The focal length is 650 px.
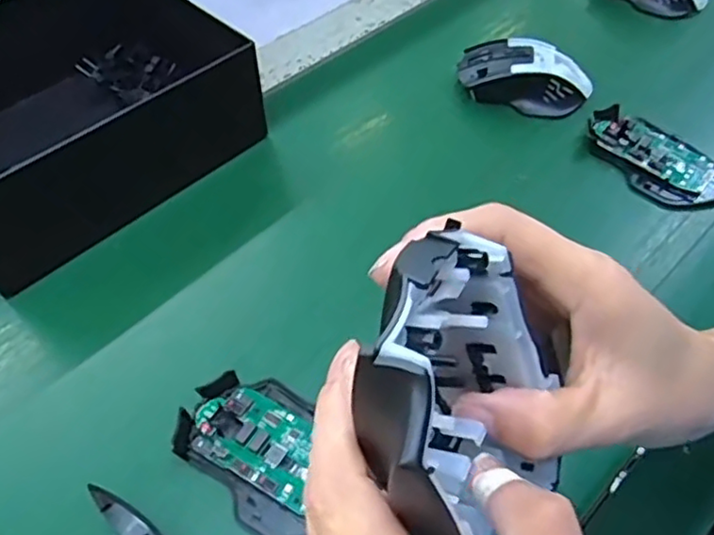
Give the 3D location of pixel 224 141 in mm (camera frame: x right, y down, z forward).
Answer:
(-102, -98, 508)

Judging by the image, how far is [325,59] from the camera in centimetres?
59.6

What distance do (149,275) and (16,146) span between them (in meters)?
0.15

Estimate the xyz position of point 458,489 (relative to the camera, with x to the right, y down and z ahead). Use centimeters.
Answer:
(2.8, 6.2, 17.9)

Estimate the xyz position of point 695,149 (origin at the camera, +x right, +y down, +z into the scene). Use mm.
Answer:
(276, -97, 518)

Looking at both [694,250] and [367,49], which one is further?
[367,49]

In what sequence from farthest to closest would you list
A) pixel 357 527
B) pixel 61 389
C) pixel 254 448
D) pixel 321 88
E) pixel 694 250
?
pixel 321 88, pixel 694 250, pixel 61 389, pixel 254 448, pixel 357 527

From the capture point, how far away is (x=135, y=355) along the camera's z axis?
16.24 inches

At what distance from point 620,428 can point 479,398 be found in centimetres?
4.6

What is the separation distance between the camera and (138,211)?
0.48 meters

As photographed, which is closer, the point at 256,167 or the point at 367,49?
the point at 256,167

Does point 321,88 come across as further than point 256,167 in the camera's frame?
Yes

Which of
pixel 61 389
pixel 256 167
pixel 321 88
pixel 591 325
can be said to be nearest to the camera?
pixel 591 325

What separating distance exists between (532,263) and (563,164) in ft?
1.22

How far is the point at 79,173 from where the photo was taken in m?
0.44

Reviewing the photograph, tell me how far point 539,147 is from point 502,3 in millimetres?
206

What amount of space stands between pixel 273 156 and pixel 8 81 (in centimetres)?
22.4

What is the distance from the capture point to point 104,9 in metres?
0.56

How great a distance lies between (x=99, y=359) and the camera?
416 mm

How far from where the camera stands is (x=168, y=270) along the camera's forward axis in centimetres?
50.1

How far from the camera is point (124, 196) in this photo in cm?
47.2

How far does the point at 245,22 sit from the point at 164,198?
0.23 meters

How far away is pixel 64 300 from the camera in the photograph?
0.46 meters
